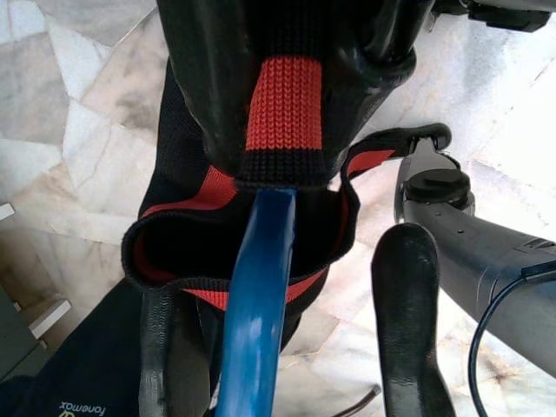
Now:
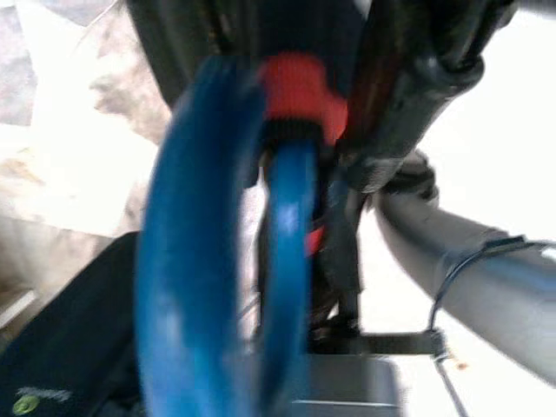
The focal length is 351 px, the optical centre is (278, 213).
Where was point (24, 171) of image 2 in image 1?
[57, 187]
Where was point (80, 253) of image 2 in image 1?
[110, 264]
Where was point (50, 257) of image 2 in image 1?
[83, 269]
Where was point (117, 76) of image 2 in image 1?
[143, 92]
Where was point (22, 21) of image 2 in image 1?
[53, 44]
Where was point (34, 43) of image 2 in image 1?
[64, 64]
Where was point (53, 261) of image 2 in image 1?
[85, 273]
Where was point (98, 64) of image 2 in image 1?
[125, 82]
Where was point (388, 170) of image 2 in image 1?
on the gripper
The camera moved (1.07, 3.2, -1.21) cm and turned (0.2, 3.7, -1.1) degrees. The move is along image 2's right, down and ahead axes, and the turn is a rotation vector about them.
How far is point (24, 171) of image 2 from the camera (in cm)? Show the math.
Match in image 1: (57, 187)
Lens distortion: small
Without the rotation = (57, 187) rotated by (-0.2, -3.7, 1.1) degrees = (25, 182)
Parallax in y = 182 - 171 = 11 px
Pixels from centre = 182 - 213 = -31 px
Depth = (focal length × move down - pixels from centre × move ahead) / parallax = (351 × 3.2 - (-31) × (-1.21)) / 11 = (1123.2 - 37.51) / 11 = 1085.69 / 11 = 98.7 cm
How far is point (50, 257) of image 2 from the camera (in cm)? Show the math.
Match in image 1: (83, 269)
Lens distortion: small
Without the rotation = (83, 269) rotated by (-0.2, -3.7, 1.1) degrees = (51, 268)
Parallax in y = 268 - 257 = 11 px
Pixels from centre = 268 - 213 = 55 px
Depth = (focal length × move down - pixels from centre × move ahead) / parallax = (351 × 3.2 - 55 × (-1.21)) / 11 = (1123.2 - (-66.55)) / 11 = 1189.75 / 11 = 108.2 cm
